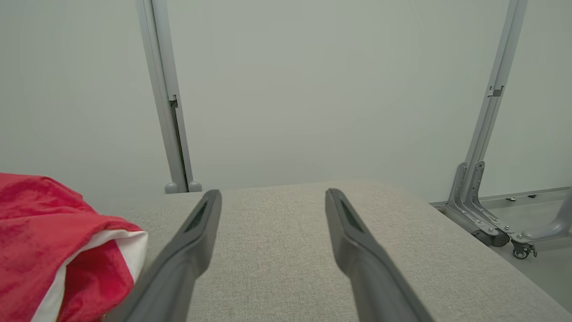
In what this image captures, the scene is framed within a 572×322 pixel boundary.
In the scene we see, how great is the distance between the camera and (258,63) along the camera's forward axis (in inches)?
27.03

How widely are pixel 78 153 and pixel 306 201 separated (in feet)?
2.21

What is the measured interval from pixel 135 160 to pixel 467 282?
781 millimetres

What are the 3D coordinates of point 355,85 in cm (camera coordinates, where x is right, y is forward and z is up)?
(20.3, 76.8, 22.1)

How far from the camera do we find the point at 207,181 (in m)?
0.80

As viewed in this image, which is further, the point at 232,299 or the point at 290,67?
the point at 290,67

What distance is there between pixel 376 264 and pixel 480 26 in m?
0.99

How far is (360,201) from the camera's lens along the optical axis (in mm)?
437

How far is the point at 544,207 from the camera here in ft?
3.59

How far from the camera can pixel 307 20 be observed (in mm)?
670

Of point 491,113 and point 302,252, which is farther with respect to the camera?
point 491,113

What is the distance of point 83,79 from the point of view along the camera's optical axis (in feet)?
2.00

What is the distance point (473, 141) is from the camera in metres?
0.94

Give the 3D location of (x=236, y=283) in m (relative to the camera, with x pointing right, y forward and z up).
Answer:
(-0.051, 0.259, -0.124)

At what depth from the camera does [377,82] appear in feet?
2.56

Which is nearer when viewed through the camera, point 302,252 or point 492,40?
point 302,252

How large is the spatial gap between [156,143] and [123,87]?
172 millimetres
